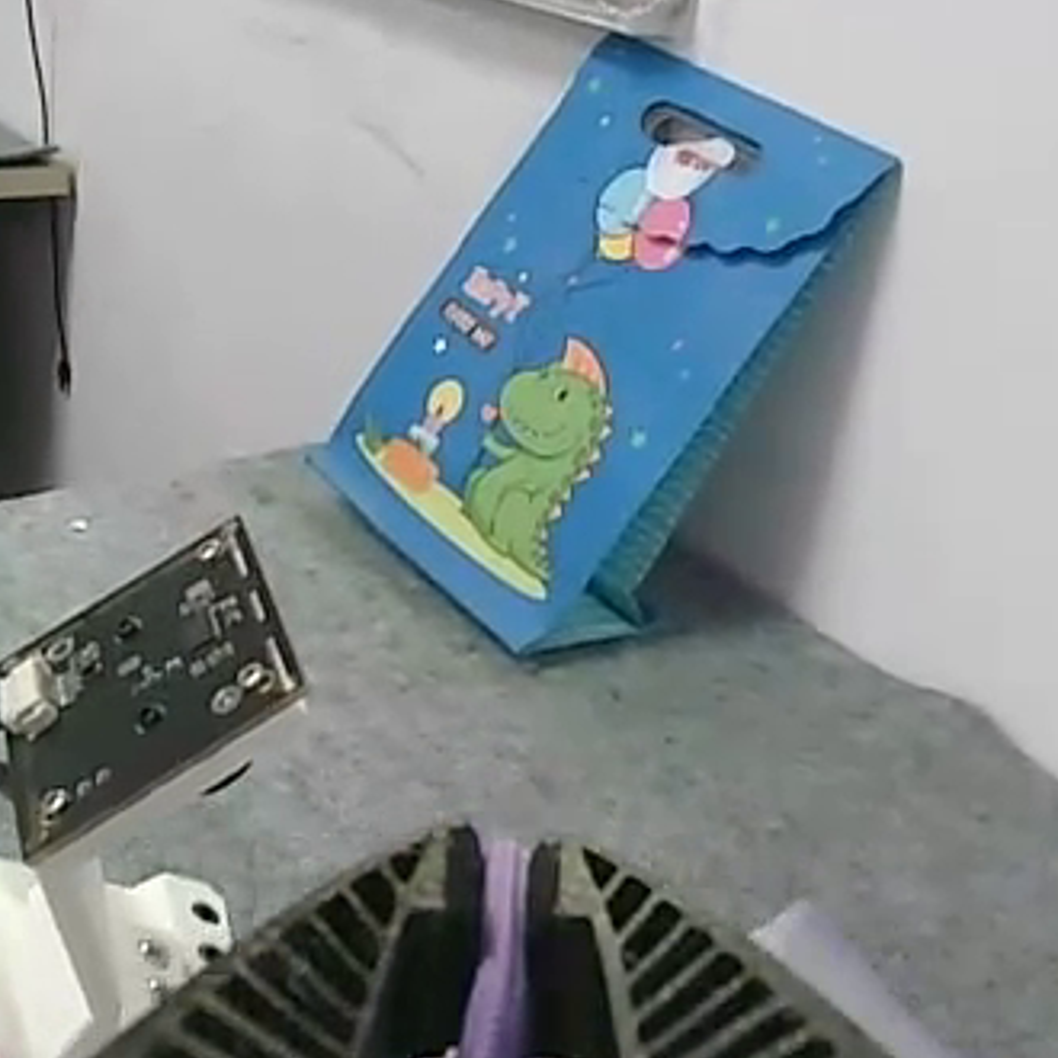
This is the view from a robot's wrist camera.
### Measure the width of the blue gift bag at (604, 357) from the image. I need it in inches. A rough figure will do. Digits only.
11

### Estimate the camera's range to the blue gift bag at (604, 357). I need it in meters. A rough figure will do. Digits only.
0.69

